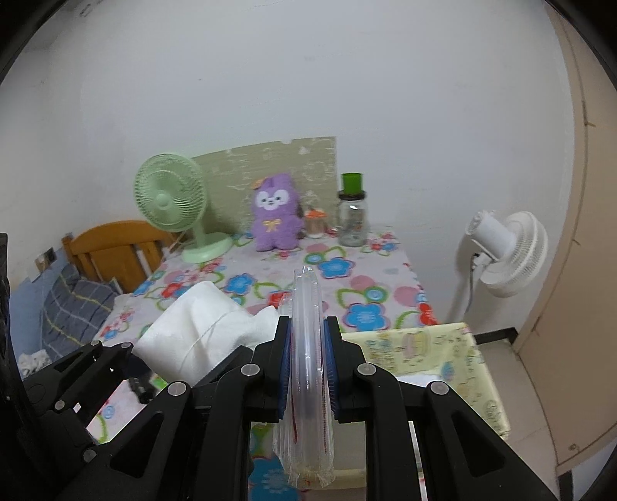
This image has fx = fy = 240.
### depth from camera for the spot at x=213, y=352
0.118m.

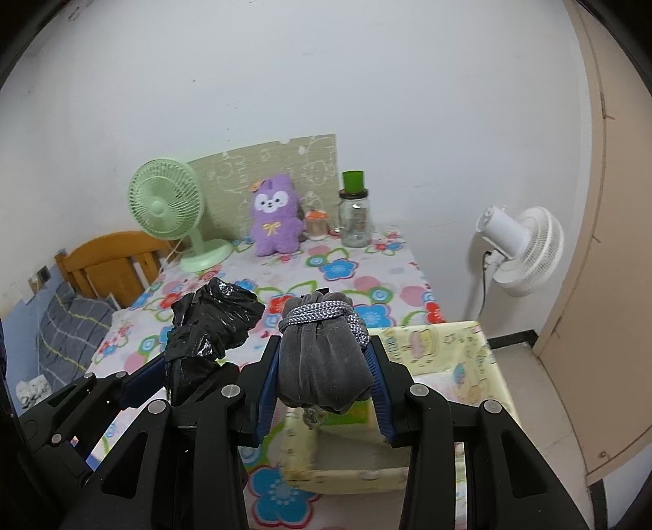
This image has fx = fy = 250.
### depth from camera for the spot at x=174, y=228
0.521m.

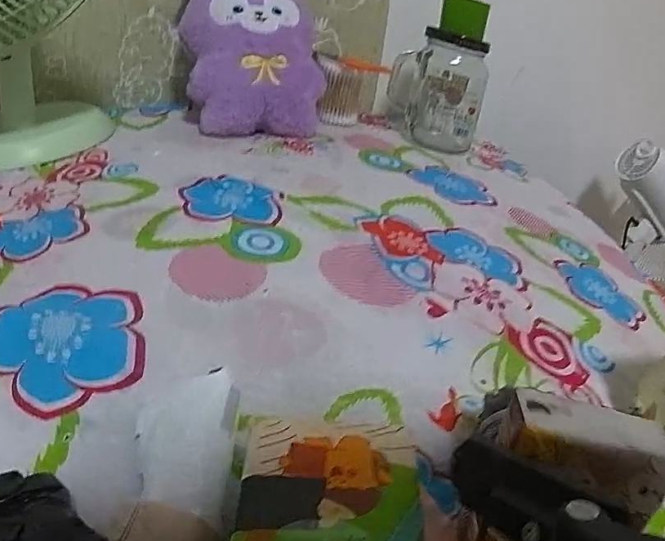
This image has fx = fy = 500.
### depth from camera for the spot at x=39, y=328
0.206m.

